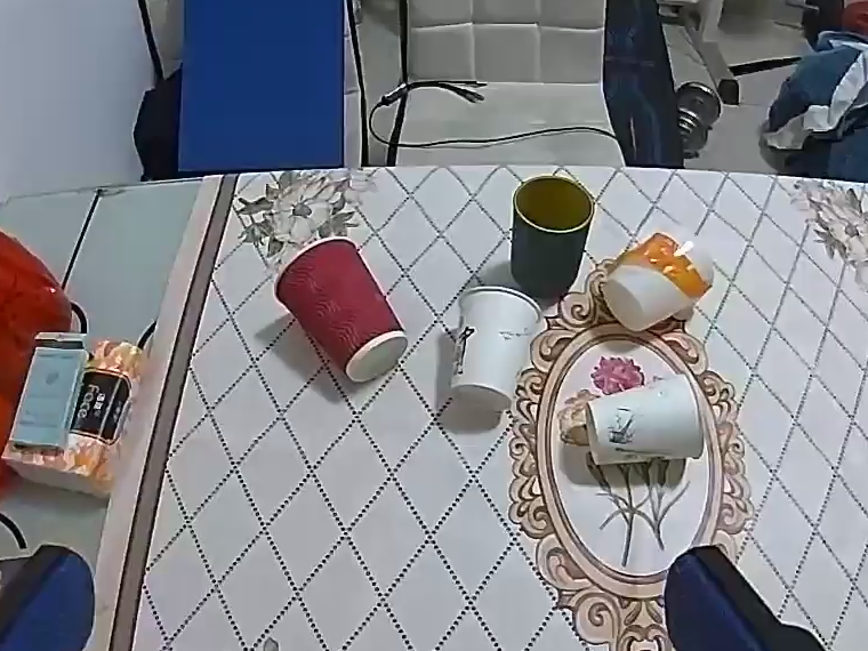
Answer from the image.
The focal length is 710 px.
Splitting the image with a vertical line between the white cup at column 499, row 319 and the red paper cup at column 328, row 288, is the white cup at column 499, row 319 in the left or right part? Return JSON. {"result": "right"}
Sweeping a vertical line from the image's left edge toward its right, would it reach the white cup at column 499, row 319 before the red paper cup at column 328, row 288? Return JSON. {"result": "no"}
